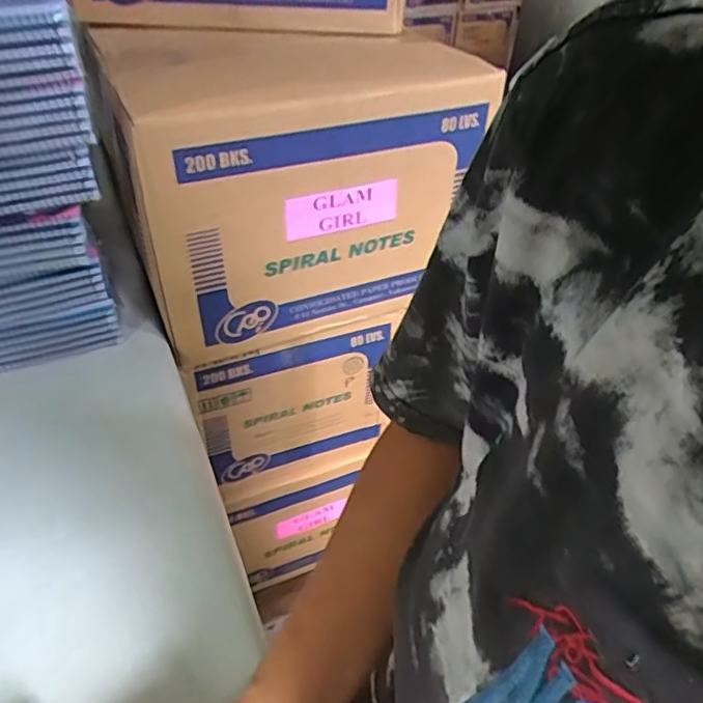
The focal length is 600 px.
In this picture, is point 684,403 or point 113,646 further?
point 113,646

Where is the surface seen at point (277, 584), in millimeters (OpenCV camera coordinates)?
(-142, 445, 1147)

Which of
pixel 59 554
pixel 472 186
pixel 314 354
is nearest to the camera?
pixel 472 186

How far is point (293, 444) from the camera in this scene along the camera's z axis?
92.8 centimetres

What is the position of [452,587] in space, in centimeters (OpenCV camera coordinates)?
(3.8, 8.9, 22.7)

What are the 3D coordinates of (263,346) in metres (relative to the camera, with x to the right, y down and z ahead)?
(-0.111, -0.006, 0.757)

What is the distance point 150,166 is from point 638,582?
0.520 meters

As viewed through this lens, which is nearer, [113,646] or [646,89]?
[646,89]

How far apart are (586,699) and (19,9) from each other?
0.572 m

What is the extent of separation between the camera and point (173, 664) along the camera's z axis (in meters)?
0.427

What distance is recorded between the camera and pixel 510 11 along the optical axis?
236.5 cm

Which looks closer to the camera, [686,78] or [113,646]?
[686,78]

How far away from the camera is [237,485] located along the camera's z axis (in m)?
0.930

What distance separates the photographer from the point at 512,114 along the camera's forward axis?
205mm

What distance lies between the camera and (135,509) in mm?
525

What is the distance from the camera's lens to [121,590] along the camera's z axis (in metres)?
0.470

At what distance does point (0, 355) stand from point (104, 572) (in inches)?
11.47

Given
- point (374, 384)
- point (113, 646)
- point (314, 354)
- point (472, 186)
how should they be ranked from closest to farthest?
point (472, 186) → point (374, 384) → point (113, 646) → point (314, 354)

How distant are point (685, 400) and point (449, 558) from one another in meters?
0.121

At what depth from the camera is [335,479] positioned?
39.96 inches

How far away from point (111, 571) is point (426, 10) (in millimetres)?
2268

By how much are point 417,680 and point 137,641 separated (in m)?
0.291

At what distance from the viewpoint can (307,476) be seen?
98.4cm
